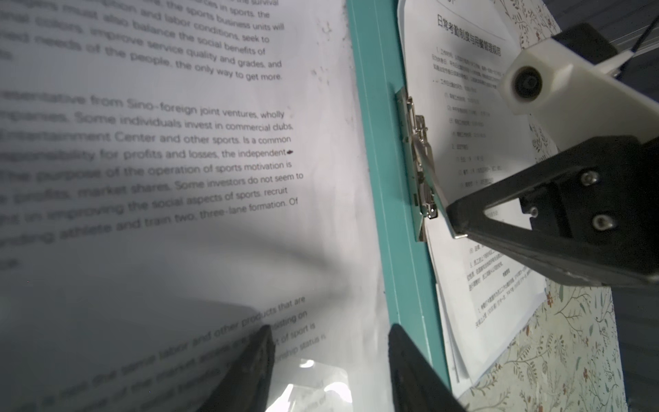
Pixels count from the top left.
How far apart sideways are the gripper tips and the page at pixel x=188, y=220, and in what direction? I need it in cm.
5.2 cm to the left
From what the wrist cam shows, up or down to be dead-on the page at pixel x=188, y=220?
Up
